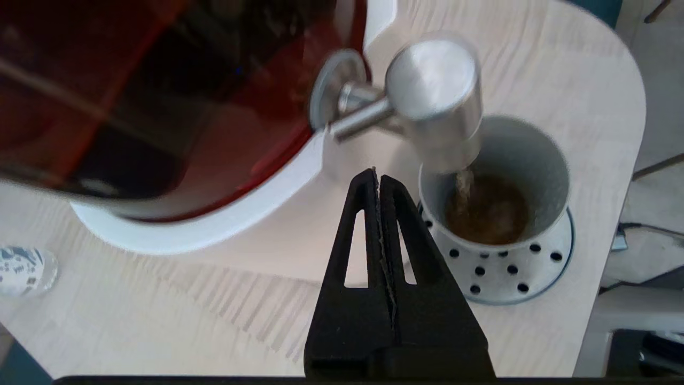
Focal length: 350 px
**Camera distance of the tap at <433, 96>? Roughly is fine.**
approximately 4 inches

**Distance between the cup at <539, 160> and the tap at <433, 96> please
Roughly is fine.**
approximately 6 inches

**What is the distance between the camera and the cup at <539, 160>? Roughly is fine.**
approximately 8 inches

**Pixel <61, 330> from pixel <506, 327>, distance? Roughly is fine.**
approximately 23 inches

